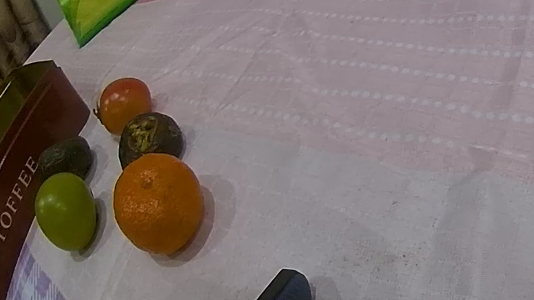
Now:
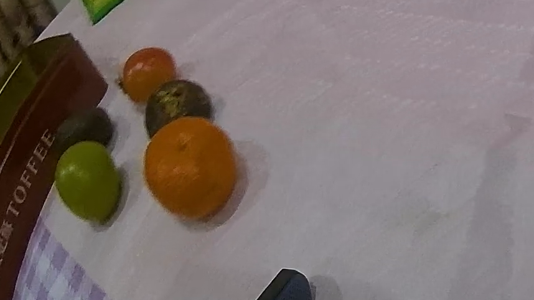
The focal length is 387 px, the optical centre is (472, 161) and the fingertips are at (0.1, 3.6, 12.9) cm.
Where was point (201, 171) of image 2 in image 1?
[165, 209]
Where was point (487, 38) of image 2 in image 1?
[459, 65]
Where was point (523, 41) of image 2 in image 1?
[495, 67]
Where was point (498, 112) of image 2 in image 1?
[466, 144]
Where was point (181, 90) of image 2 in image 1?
[152, 123]
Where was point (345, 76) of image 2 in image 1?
[315, 108]
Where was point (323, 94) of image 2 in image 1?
[291, 127]
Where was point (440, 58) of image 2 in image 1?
[410, 88]
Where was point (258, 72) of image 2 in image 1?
[228, 105]
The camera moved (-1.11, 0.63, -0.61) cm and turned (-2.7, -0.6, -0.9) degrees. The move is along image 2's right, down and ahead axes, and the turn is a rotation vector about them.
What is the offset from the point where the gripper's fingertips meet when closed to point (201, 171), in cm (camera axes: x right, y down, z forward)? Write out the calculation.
Match in image 1: (165, 209)
Lens distortion: too large to triangulate
Depth ≈ 11.0 cm
Right of the camera ≈ -9.5 cm
Down from the camera ≈ 0.4 cm
Offset = (right, down, depth) - fingertips = (-9.5, 0.4, 11.0) - (0.1, 3.6, 12.9) = (-9.6, -3.2, -1.9) cm
Would the fingertips close on that exact spot? no
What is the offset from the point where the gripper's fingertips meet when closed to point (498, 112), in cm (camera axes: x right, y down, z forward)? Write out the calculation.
Match in image 1: (466, 144)
Lens distortion: small
With the camera's turn undone = (466, 144) rotated by (2.7, 0.6, 0.9) degrees = (470, 126)
Disparity in x = 470 - 498 = -28 px
Pixels from centre = 470 - 472 = -2 px
Depth = (focal length * move right - pixels from centre * move ahead) / disparity = (387 * (-1.11) - (-2) * (-0.61)) / (-28) = (-429.57 - 1.22) / (-28) = -430.79 / (-28) = 15.4 cm
Right of the camera = (x - centre x) * depth / focal length = (498 - 472) * 15.4 / 387 = 1.0 cm
Down from the camera = (y - centre y) * depth / focal length = (112 - 161) * 15.4 / 387 = -1.9 cm
Offset = (right, down, depth) - fingertips = (1.0, -1.9, 15.4) - (0.1, 3.6, 12.9) = (0.9, -5.5, 2.5) cm
Would the fingertips close on that exact spot? no
